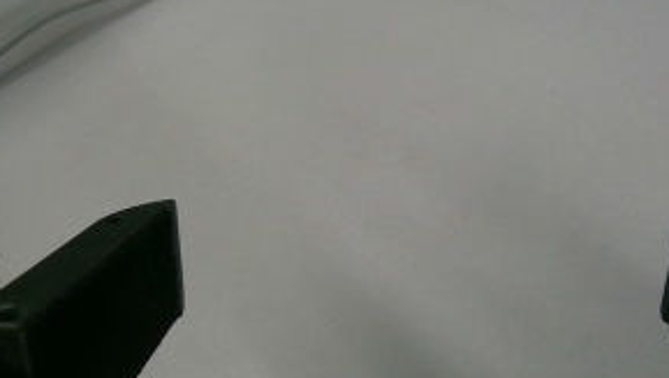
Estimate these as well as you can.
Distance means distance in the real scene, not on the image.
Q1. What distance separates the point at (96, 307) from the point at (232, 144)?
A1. 18.0 cm

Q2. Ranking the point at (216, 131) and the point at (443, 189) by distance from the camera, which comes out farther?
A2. the point at (216, 131)

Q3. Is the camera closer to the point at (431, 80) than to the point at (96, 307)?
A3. no

